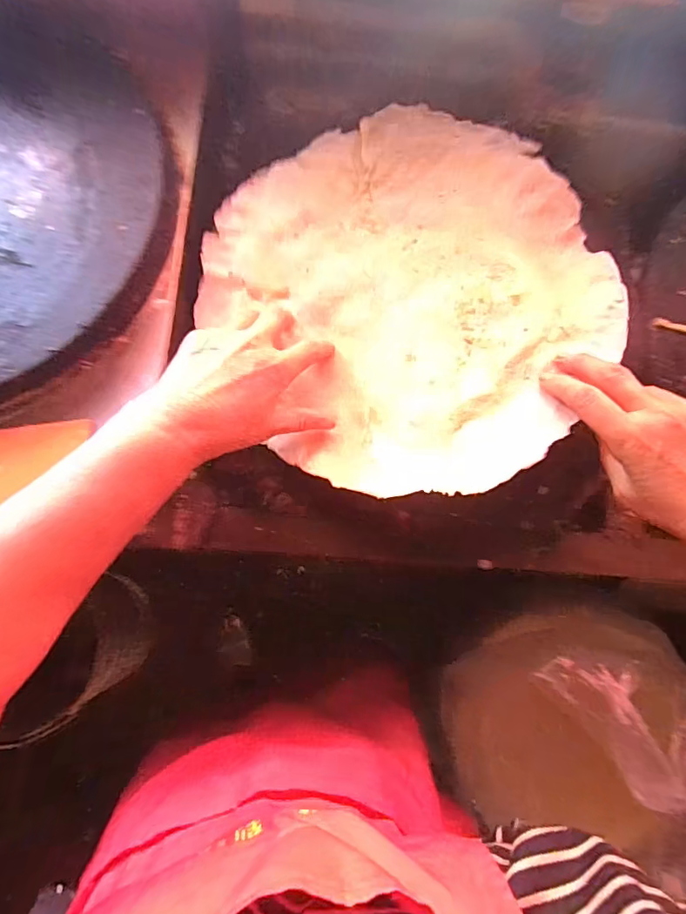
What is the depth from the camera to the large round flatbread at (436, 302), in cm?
41.5
